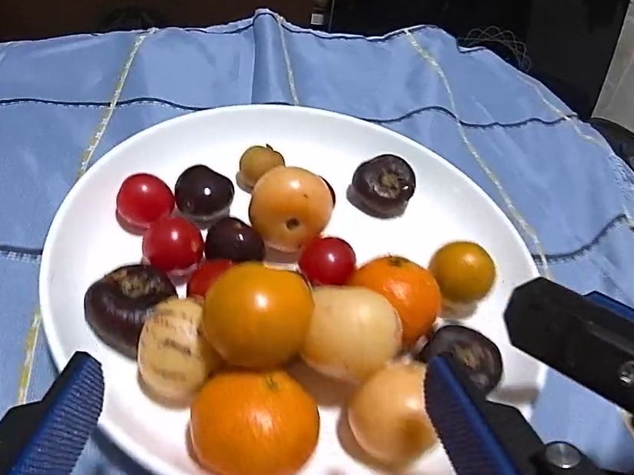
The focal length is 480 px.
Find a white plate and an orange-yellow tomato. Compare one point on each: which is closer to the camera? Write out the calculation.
White plate: pixel (452, 211), depth ≈ 28.4 cm
Orange-yellow tomato: pixel (259, 316), depth ≈ 15.6 cm
Comparison: 15.6 < 28.4
Closer to the camera: orange-yellow tomato
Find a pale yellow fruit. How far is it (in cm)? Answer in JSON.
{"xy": [391, 414], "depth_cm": 16.3}
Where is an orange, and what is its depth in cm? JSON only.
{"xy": [255, 427], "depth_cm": 14.8}
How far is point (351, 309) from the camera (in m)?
0.171
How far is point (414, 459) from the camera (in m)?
0.166
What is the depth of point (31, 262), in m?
0.243
